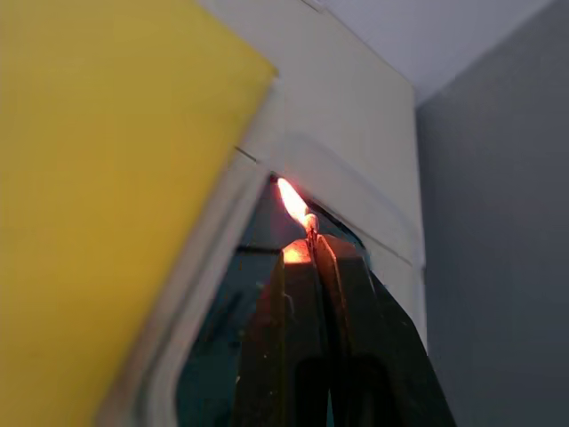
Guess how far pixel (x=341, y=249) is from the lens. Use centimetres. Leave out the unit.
8.2
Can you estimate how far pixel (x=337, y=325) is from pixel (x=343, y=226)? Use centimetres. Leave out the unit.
27.2
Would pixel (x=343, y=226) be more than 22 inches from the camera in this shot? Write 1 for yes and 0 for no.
0
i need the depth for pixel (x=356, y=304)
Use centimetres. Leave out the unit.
6.7
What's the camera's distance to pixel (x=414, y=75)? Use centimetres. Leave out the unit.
60.9
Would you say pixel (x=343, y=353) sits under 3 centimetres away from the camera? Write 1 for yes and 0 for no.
0
